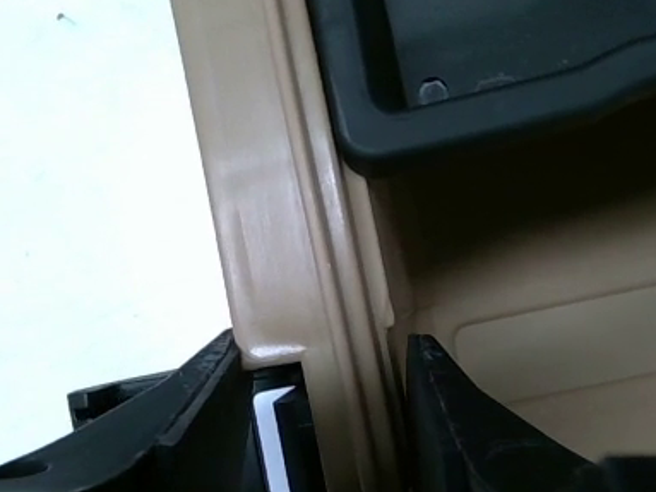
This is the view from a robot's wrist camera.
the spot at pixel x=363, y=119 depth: 13 centimetres.
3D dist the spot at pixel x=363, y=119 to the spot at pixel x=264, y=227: 3 centimetres.
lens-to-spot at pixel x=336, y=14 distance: 13 centimetres.
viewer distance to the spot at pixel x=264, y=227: 13 centimetres.
